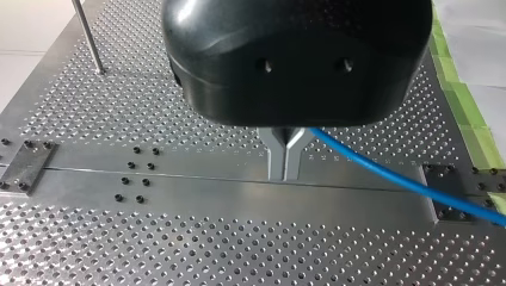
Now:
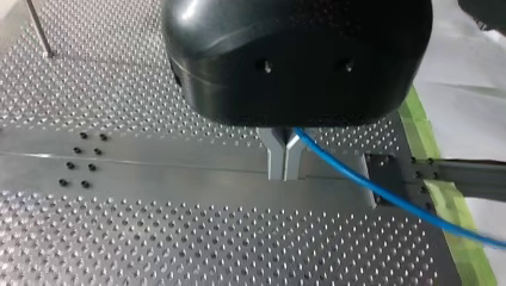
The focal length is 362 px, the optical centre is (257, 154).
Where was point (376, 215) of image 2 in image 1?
[439, 231]
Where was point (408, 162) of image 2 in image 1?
[469, 173]
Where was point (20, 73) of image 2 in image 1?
[75, 90]
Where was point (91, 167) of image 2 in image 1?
[145, 182]
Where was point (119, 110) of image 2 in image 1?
[170, 124]
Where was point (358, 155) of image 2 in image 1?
[415, 166]
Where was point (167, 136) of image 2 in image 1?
[216, 149]
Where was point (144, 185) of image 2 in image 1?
[197, 199]
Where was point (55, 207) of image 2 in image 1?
[112, 223]
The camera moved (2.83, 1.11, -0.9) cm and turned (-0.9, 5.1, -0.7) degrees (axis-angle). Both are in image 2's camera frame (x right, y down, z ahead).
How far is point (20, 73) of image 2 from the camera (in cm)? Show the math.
Match in image 1: (75, 90)
Lens distortion: small
Corrected for the turn = (75, 90) rotated by (0.9, -5.1, 0.7) degrees = (33, 78)
Disparity in x = 33 − 20 = 13 px
Pixels from centre = 33 − 257 = -224 px
Depth = (focal length × move right − pixels from centre × move ahead) / disparity = (362 × 2.83 − (-224) × (-0.9)) / 13 = (1024.46 − 201.6) / 13 = 822.86 / 13 = 63.3 cm
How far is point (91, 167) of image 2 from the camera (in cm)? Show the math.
Match in image 1: (145, 182)
Lens distortion: small
Corrected for the turn = (145, 182) rotated by (0.9, -5.1, 0.7) degrees = (108, 175)
Disparity in x = 108 − 91 = 17 px
Pixels from centre = 108 − 257 = -149 px
Depth = (focal length × move right − pixels from centre × move ahead) / disparity = (362 × 2.83 − (-149) × (-0.9)) / 17 = (1024.46 − 134.1) / 17 = 890.36 / 17 = 52.4 cm
